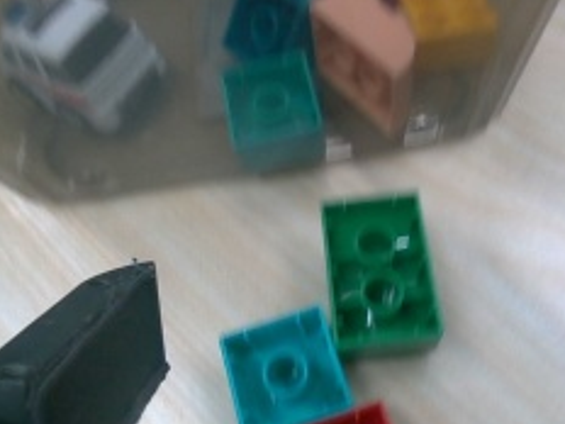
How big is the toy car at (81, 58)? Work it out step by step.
Real size ≈ 3.9 cm
Edge pixels: (11, 3), (136, 101)
Size in the image = √((136 - 11)² + (101 - 3)²) = 159 px
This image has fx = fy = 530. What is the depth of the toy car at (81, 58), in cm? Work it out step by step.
Distance from the camera = focal length · real size / size in the image = 530 · 3.9 / 159 = 13.0 cm
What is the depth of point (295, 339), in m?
0.160
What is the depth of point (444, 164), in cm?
20.3
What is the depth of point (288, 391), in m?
0.152
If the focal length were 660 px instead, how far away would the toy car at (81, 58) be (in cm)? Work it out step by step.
Distance from the camera = focal length · real size / size in the image = 660 · 3.9 / 159 = 16.2 cm
